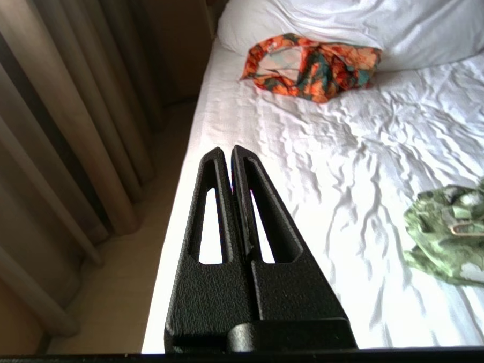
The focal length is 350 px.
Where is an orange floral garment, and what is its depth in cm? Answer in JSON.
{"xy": [300, 67], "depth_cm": 107.3}
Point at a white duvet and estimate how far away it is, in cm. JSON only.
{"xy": [417, 134], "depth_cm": 85.5}
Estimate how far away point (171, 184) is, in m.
1.814
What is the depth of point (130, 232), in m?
1.591
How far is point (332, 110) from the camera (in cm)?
101.9
